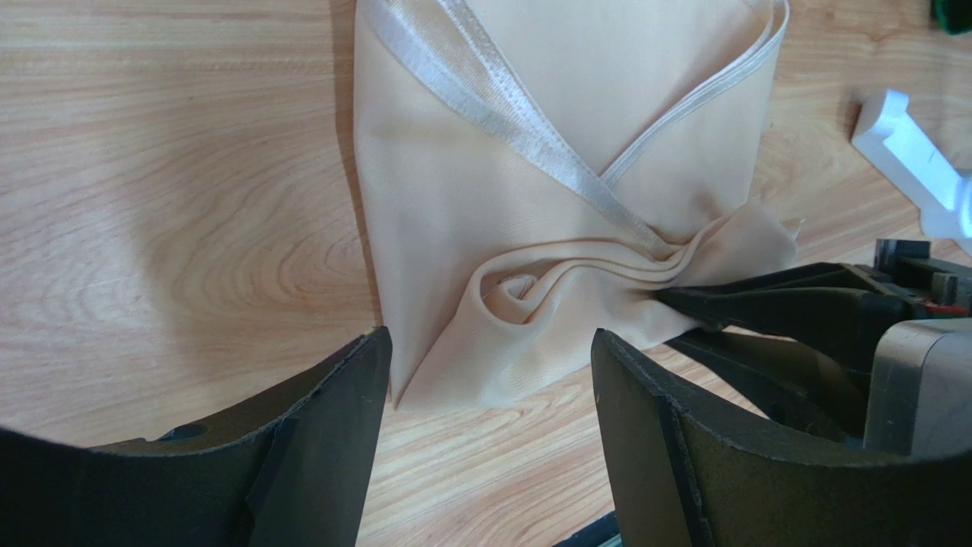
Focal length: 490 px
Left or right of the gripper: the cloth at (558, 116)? Right
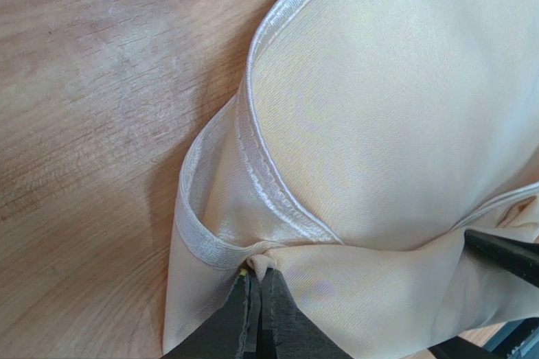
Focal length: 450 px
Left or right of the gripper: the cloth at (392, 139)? Right
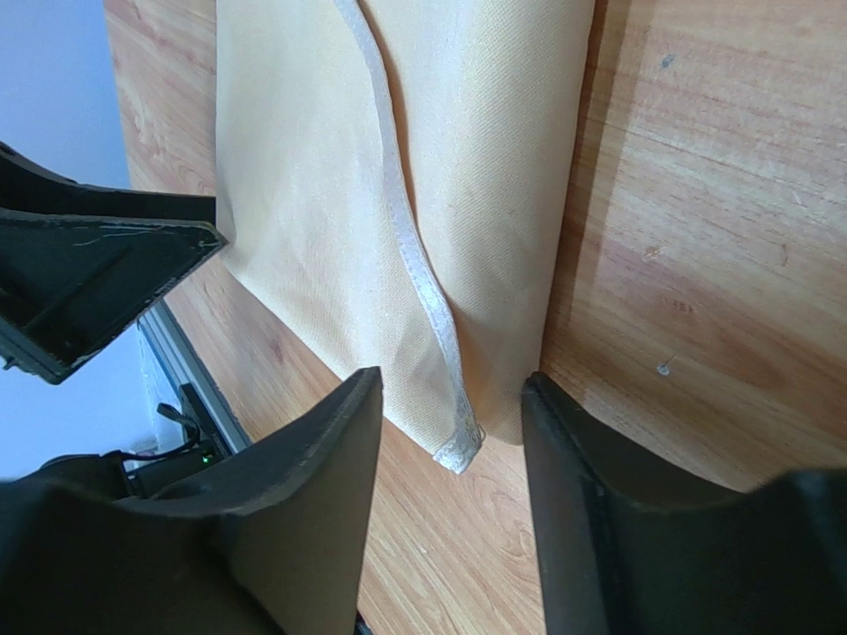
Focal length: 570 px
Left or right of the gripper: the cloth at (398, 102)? Left
